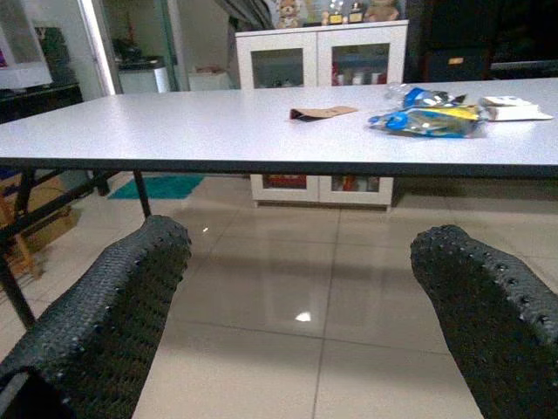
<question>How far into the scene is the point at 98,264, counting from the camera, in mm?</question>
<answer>71 mm</answer>
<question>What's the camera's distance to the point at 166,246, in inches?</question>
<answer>3.2 in</answer>
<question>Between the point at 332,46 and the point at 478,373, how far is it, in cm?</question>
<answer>150.4 cm</answer>
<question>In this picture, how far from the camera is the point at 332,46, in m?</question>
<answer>1.407 m</answer>
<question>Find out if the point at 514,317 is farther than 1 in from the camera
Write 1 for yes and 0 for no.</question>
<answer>1</answer>
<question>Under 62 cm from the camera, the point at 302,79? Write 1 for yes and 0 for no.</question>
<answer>0</answer>
